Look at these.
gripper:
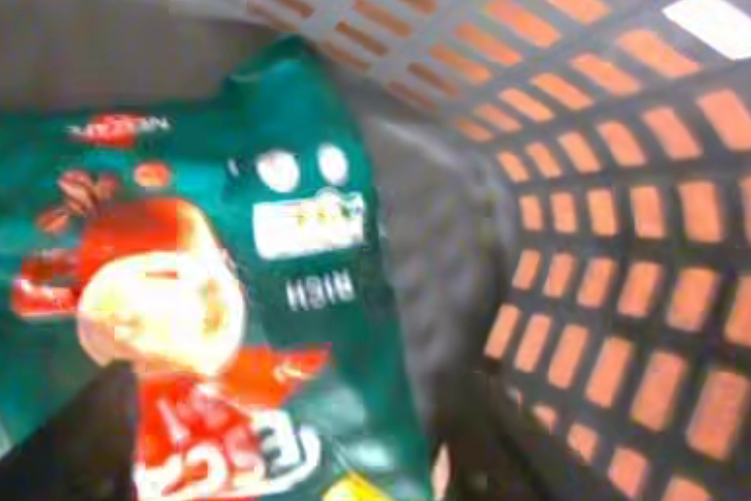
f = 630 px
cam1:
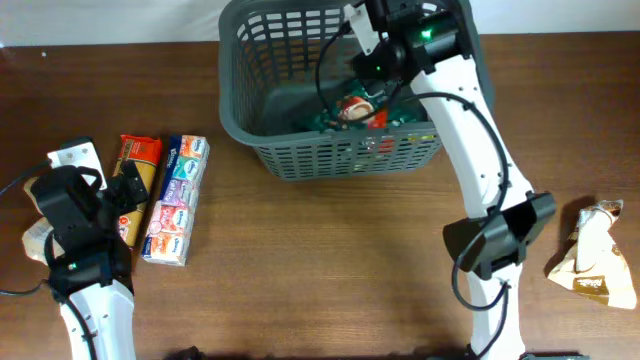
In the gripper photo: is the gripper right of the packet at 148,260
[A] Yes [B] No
[A] Yes
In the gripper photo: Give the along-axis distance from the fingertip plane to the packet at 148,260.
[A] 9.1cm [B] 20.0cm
[A] 9.1cm
